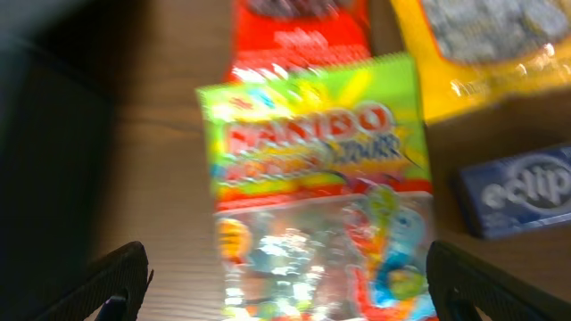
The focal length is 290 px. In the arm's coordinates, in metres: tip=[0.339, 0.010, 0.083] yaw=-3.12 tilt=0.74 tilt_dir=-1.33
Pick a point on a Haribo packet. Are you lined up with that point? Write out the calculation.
Haribo packet: pixel (322, 187)
Where the gripper would land if it went straight down: (309, 256)
Offset right in the picture ≈ 0.010 m
Offset up in the picture ≈ 0.039 m
Picture right, in the arm's axes = (cos(yaw), sin(yaw)) = (cos(-3.12), sin(-3.12)) = (-1.000, -0.022)
Picture up, in the arm's axes = (-sin(yaw), cos(yaw)) = (0.022, -1.000)
Move = offset right × picture right + offset up × picture up = 0.010 × (-1.000, -0.022) + 0.039 × (0.022, -1.000) = (-0.009, -0.039) m
New position = tip + move = (0.339, 0.010) + (-0.009, -0.039) = (0.330, -0.029) m
Distance to move = √((-0.009)² + (-0.039)²) = 0.040 m
Lined up (within 0.02 m)? 0.040 ≥ 0.02, so no
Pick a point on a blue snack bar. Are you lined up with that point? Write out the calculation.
Blue snack bar: pixel (514, 187)
Where the gripper would land if it went straight down: (309, 256)
Offset right in the picture ≈ 0.109 m
Offset up in the picture ≈ 0.035 m
Picture right, in the arm's axes = (cos(yaw), sin(yaw)) = (cos(-3.12), sin(-3.12)) = (-1.000, -0.022)
Picture up, in the arm's axes = (-sin(yaw), cos(yaw)) = (0.022, -1.000)
Move = offset right × picture right + offset up × picture up = 0.109 × (-1.000, -0.022) + 0.035 × (0.022, -1.000) = (-0.108, -0.037) m
New position = tip + move = (0.339, 0.010) + (-0.108, -0.037) = (0.231, -0.027) m
Distance to move = √((-0.108)² + (-0.037)²) = 0.114 m
Lined up (within 0.02 m)? 0.114 ≥ 0.02, so no
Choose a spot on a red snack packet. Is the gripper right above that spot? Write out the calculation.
Red snack packet: pixel (298, 35)
Where the gripper would land if it went straight down: (309, 256)
Offset right in the picture ≈ -0.002 m
Offset up in the picture ≈ 0.141 m
Picture right, in the arm's axes = (cos(yaw), sin(yaw)) = (cos(-3.12), sin(-3.12)) = (-1.000, -0.022)
Picture up, in the arm's axes = (-sin(yaw), cos(yaw)) = (0.022, -1.000)
Move = offset right × picture right + offset up × picture up = -0.002 × (-1.000, -0.022) + 0.141 × (0.022, -1.000) = (0.005, -0.141) m
New position = tip + move = (0.339, 0.010) + (0.005, -0.141) = (0.344, -0.131) m
Distance to move = √(0.005² + (-0.141)²) = 0.141 m
Lined up (within 0.02 m)? 0.141 ≥ 0.02, so no
